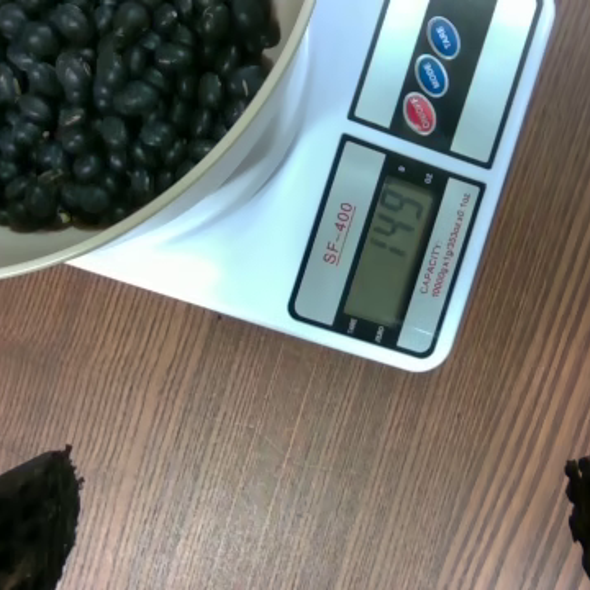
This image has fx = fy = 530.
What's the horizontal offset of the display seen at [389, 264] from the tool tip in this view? Maybe 0.7 inches right.
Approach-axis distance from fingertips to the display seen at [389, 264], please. Close to 4.2 inches.
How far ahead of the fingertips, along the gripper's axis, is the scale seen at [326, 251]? Approx. 4.1 inches.
